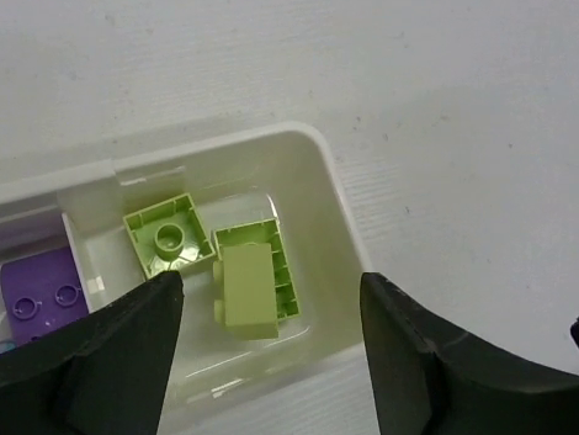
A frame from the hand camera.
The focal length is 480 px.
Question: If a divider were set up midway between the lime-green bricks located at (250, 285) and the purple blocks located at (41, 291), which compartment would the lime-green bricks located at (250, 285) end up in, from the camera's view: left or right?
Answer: Right.

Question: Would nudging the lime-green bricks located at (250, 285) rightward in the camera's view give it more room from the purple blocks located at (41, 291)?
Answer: Yes.

